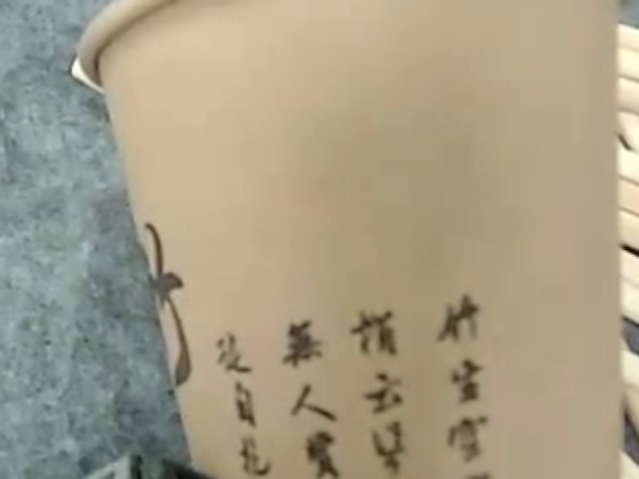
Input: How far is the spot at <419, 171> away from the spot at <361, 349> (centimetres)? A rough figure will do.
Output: ~2cm
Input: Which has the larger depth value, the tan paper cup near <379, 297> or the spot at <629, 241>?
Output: the spot at <629, 241>
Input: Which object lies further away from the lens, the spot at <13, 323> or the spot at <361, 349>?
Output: the spot at <13, 323>
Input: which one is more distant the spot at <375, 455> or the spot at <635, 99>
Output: the spot at <635, 99>
